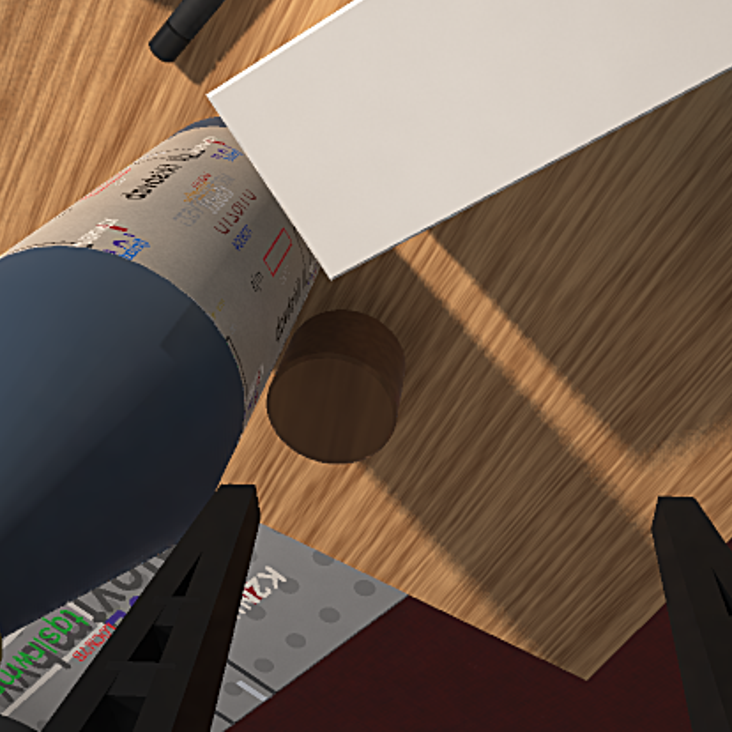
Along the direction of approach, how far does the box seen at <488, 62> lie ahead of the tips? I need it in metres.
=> About 0.099m along the axis.
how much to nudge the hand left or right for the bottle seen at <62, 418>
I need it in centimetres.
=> I'd say 6.2cm left.
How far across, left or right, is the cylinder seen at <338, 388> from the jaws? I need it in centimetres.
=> It's 3.7cm left.
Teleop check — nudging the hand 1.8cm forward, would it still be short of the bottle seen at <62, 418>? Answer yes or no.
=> yes
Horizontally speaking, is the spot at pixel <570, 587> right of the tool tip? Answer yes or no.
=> yes
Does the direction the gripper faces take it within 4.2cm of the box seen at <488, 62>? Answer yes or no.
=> yes
